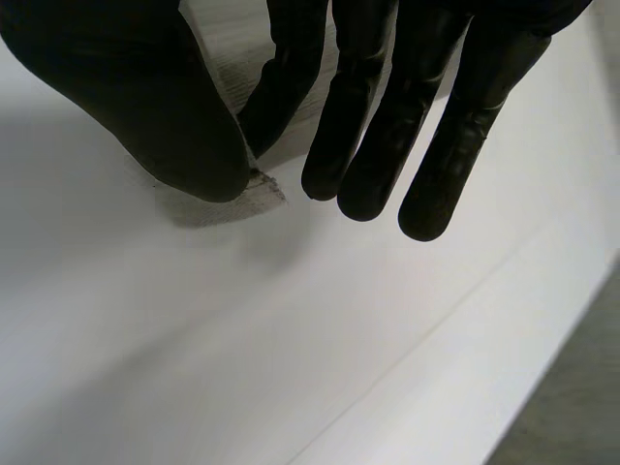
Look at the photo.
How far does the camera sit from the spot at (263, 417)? 20.4 cm
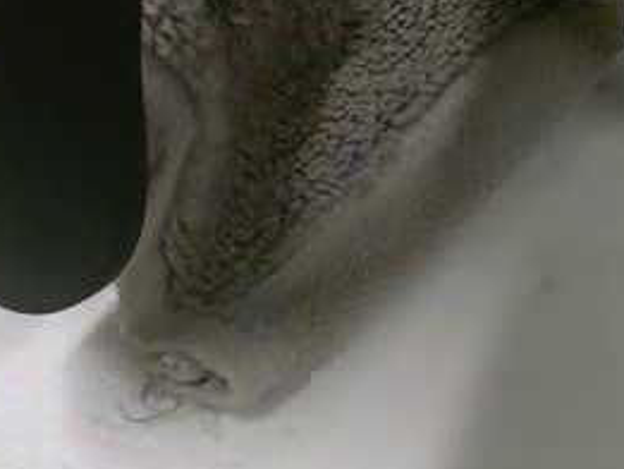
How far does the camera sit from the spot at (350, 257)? 12.5 cm
